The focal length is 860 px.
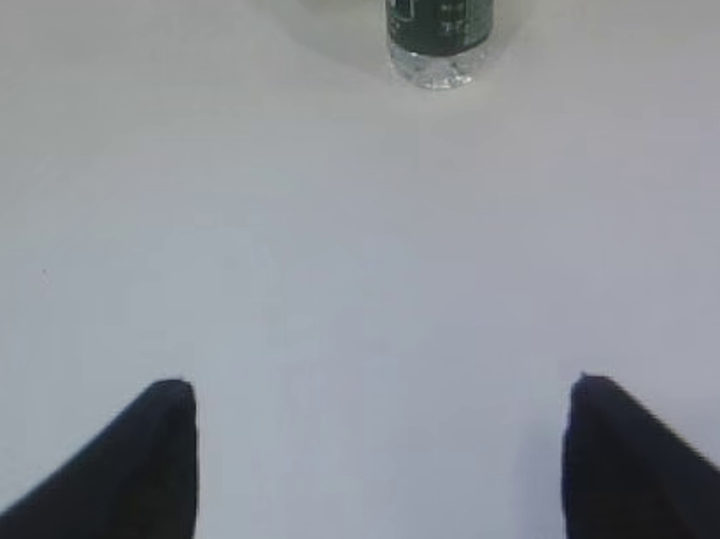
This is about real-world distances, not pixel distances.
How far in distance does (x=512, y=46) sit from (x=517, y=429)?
0.241 metres

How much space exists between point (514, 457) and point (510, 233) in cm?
11.5

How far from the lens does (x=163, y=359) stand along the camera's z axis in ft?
1.316

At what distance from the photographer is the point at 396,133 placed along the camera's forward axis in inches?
18.51

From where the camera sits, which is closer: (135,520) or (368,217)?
(135,520)

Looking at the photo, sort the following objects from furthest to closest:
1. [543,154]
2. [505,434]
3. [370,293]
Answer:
[543,154] > [370,293] > [505,434]

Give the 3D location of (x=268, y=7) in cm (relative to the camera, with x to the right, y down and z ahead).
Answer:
(-5.8, -16.6, 53.9)

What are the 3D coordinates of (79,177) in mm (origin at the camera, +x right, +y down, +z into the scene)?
(-152, -50, 468)

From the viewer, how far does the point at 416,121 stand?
474 millimetres

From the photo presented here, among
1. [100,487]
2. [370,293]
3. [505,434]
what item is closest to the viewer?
[100,487]

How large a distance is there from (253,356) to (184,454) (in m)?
0.288

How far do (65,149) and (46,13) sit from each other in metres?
0.125

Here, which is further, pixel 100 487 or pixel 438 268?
pixel 438 268

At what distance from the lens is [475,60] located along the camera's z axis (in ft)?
1.585

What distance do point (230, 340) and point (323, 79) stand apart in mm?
177

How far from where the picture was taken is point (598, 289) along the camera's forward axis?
40.5cm

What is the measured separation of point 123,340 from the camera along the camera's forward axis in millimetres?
409

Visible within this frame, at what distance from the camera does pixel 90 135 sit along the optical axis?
48.6cm

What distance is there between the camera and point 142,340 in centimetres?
40.8

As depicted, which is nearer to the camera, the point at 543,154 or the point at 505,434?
the point at 505,434

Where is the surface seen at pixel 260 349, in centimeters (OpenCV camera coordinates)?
(-4.6, 3.7, 40.1)

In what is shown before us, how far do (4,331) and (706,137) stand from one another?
0.368 meters

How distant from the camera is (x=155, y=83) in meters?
0.507
